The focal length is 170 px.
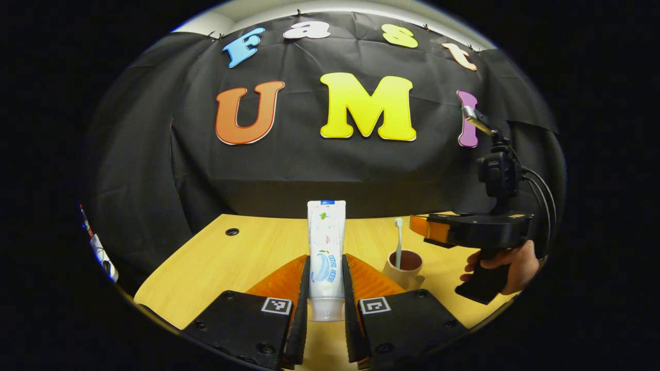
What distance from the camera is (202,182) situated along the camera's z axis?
546mm

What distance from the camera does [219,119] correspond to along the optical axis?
19.51 inches

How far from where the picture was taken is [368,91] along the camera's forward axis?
474 millimetres

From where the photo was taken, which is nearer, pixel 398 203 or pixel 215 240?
pixel 215 240

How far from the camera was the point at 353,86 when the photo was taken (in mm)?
472

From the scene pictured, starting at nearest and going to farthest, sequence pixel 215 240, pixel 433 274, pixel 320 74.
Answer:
pixel 433 274
pixel 215 240
pixel 320 74

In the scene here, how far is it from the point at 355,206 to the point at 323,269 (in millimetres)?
490

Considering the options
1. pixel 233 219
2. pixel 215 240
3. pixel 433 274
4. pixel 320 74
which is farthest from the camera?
pixel 233 219

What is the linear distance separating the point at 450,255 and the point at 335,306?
1.433 ft

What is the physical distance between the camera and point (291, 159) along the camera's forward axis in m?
0.55

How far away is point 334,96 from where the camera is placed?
19.24 inches

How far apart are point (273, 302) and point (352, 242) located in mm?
417

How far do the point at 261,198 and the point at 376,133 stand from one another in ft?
1.61

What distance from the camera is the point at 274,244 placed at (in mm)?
436

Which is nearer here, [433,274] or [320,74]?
[433,274]

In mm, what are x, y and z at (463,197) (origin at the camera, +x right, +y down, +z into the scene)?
(634, 41, 591)

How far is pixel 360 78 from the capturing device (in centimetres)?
46.0

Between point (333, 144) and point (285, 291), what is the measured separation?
52.1cm

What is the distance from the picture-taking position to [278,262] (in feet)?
1.19

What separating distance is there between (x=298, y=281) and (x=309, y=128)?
53.2 centimetres

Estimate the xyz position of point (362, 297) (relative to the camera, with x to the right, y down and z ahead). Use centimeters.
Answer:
(1.9, 7.0, 7.5)

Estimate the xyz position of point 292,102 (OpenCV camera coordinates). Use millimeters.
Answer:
(-132, -353, 502)

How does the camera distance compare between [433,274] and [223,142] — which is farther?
[223,142]
